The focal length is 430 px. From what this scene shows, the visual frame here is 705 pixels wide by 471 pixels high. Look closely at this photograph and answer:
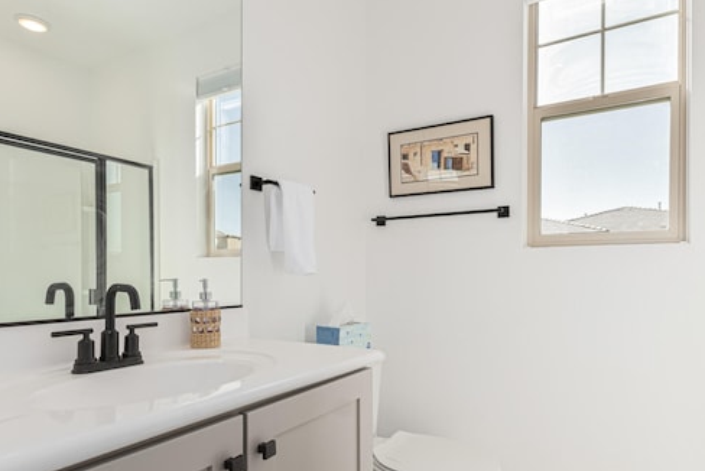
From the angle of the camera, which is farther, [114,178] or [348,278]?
[348,278]

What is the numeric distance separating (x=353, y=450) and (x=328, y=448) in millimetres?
111

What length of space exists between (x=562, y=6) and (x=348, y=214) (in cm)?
129

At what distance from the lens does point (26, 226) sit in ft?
3.50

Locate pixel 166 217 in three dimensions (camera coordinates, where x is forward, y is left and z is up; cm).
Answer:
(137, 56, 5)

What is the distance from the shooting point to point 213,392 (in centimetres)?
76

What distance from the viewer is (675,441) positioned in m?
1.42

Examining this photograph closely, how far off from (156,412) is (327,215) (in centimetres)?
141

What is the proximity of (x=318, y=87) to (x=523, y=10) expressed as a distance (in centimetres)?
94

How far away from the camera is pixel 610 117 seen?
1.69 meters

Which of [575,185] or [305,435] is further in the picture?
[575,185]

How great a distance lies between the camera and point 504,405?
5.76 ft

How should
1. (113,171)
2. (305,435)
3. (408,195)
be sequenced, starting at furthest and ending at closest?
(408,195) → (113,171) → (305,435)

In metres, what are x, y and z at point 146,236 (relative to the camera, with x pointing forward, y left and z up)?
(1.31, 0.59, -0.01)

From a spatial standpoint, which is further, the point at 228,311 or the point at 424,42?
the point at 424,42

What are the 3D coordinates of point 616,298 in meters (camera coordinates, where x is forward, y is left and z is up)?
(1.56, -1.01, -0.24)

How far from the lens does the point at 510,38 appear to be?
6.13ft

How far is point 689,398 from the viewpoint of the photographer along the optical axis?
140 cm

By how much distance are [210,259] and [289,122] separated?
0.68m

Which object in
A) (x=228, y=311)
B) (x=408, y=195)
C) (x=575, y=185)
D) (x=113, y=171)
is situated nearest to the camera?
(x=113, y=171)

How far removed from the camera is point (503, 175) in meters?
1.84

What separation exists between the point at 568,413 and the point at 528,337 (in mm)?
332

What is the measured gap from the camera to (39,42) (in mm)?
1134
